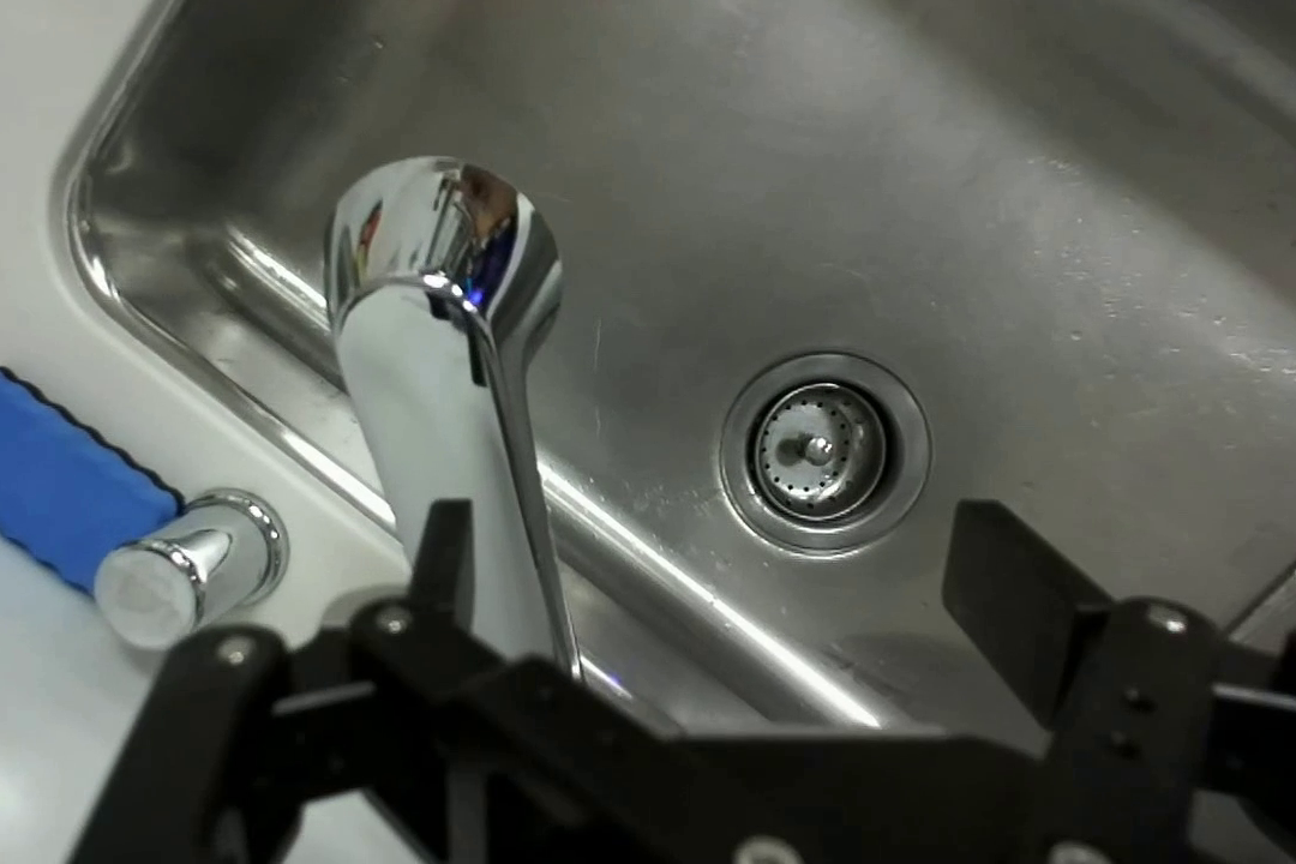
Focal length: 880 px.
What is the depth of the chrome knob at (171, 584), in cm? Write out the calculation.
Real size ≈ 7.8 cm
Opposite edges: (110, 623), (277, 518)
Size in the image = √((277 - 110)² + (623 - 518)²) = 197 px
Distance from the camera = focal length × real size / size in the image = 880 × 7.8 / 197 = 34.8 cm
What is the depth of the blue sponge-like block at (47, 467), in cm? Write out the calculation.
Real size ≈ 5.9 cm
Opposite edges: (1, 532), (80, 424)
Size in the image = √((80 - 1)² + (532 - 424)²) = 134 px
Distance from the camera = focal length × real size / size in the image = 880 × 5.9 / 134 = 38.7 cm
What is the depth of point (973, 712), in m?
0.51
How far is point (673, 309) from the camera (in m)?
0.50
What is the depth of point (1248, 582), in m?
0.48
